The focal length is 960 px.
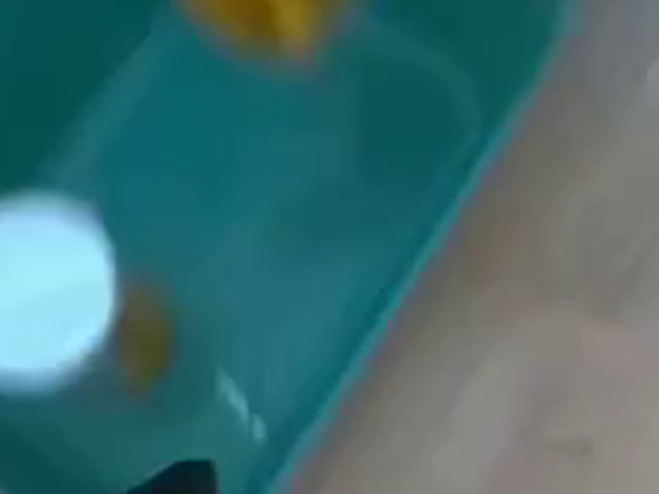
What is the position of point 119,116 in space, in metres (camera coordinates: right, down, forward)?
(-0.068, -0.042, 0.325)

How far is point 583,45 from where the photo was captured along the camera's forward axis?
0.322 m

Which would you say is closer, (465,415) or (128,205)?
(465,415)

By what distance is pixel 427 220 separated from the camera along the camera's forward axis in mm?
303

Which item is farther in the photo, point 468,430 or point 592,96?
point 592,96

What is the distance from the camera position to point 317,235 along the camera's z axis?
1.011 feet

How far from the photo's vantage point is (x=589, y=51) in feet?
1.053

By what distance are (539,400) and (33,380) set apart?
0.147m

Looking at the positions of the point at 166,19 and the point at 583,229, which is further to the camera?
the point at 166,19

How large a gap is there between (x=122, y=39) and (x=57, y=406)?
0.391 feet

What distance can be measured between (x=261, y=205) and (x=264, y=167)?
0.043 ft

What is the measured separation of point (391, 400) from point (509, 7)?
0.393ft

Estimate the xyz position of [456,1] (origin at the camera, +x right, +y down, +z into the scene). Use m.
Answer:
(0.038, -0.072, 0.291)

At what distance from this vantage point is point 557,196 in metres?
0.307

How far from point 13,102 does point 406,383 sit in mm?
144

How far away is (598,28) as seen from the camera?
32.3cm

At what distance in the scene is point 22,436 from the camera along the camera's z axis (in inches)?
11.50

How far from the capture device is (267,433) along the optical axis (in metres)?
0.290

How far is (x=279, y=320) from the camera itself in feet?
0.988

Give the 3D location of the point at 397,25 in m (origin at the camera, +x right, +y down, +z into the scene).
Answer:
(0.023, -0.072, 0.321)

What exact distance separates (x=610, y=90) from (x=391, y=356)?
4.50 inches
